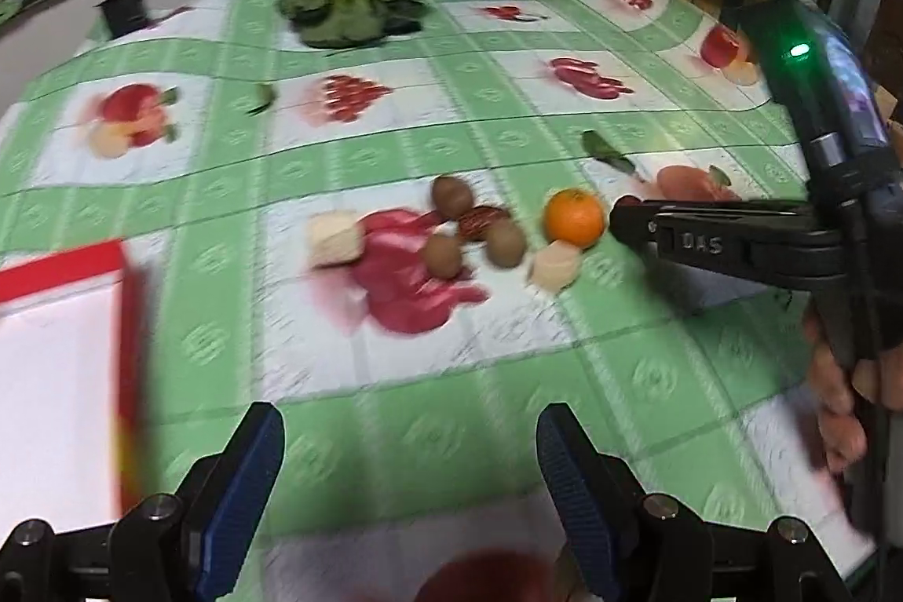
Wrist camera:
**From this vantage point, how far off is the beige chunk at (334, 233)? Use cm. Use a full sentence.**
Measured from the camera, the beige chunk at (334, 233) is 22.5 centimeters away.

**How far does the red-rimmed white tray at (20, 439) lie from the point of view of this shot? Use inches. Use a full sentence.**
In this image, the depth of the red-rimmed white tray at (20, 439) is roughly 6.6 inches.

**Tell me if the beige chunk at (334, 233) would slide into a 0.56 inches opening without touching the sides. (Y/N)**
N

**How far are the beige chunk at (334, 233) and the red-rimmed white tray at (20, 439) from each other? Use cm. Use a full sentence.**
Between the beige chunk at (334, 233) and the red-rimmed white tray at (20, 439), the distance is 18.8 centimeters.

